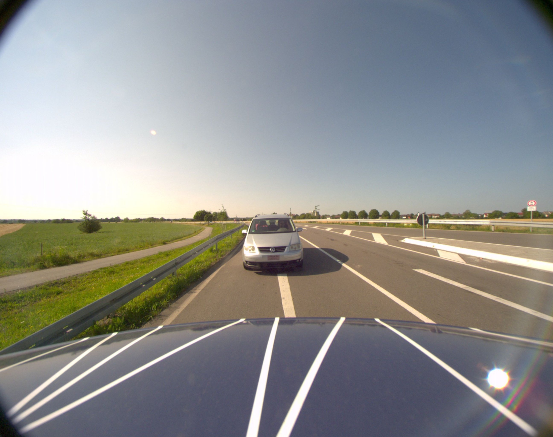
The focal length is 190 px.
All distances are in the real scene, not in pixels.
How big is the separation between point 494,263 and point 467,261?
0.57 metres

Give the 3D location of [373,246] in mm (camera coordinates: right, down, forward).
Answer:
(4676, 1272, 9437)

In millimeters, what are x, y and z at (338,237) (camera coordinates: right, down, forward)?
(4249, 1173, 13595)

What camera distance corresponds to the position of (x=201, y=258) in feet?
23.0

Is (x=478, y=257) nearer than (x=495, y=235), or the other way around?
(x=478, y=257)

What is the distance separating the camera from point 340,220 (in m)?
28.1

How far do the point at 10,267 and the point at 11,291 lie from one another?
6.15m

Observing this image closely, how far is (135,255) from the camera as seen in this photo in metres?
15.1

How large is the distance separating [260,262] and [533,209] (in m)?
29.8

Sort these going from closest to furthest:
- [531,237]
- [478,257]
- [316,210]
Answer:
[478,257]
[531,237]
[316,210]

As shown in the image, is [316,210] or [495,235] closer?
[495,235]

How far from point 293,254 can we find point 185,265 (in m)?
3.09

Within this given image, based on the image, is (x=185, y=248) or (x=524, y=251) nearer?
(x=524, y=251)

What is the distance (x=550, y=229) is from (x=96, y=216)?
8153 cm

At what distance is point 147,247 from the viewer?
20.6 meters

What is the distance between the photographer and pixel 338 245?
1013cm

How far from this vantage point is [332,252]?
8429 millimetres

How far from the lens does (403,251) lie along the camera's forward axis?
8238mm

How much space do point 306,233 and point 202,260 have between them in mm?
10508

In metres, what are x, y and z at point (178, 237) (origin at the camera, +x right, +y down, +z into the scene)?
(-16.33, 2.79, 31.96)

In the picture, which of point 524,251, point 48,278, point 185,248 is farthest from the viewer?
point 185,248

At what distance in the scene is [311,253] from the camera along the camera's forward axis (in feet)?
27.9

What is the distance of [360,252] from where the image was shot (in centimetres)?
819
